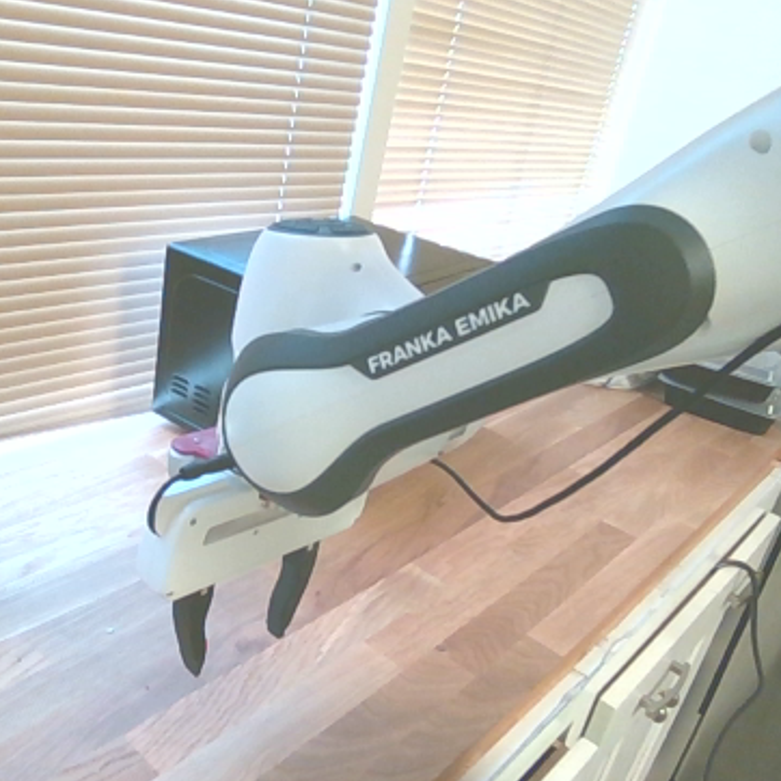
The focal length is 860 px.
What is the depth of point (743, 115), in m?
0.35
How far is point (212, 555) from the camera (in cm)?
58.8
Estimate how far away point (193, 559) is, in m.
0.57
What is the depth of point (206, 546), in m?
0.58
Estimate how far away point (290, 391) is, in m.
0.42
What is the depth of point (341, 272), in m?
0.52
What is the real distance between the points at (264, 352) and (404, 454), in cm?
9.2
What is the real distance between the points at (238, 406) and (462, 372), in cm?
12.2
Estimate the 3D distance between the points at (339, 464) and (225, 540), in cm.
19.4
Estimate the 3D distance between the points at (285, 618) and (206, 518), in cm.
17.6
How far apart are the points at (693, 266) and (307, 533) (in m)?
0.39
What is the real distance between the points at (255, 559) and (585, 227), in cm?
36.1
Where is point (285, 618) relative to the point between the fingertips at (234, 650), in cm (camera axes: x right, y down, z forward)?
4.1, -2.3, 1.1
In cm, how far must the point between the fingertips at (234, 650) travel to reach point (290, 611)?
5.4
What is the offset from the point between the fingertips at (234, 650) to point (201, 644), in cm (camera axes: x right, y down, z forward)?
-2.0, -2.0, -5.5
